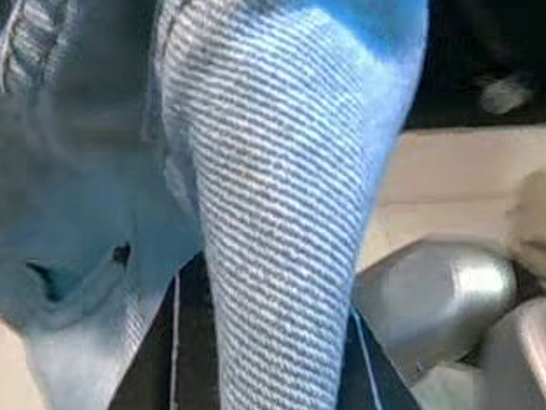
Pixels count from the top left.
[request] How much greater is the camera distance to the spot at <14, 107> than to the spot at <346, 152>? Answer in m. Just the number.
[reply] 0.035
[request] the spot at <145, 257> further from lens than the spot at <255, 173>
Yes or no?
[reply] Yes
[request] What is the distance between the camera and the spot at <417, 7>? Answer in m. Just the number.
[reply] 0.074
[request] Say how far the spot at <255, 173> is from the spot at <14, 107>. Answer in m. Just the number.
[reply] 0.053
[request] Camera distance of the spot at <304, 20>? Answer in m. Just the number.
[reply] 0.064
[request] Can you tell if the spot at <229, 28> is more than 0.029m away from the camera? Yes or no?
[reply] Yes
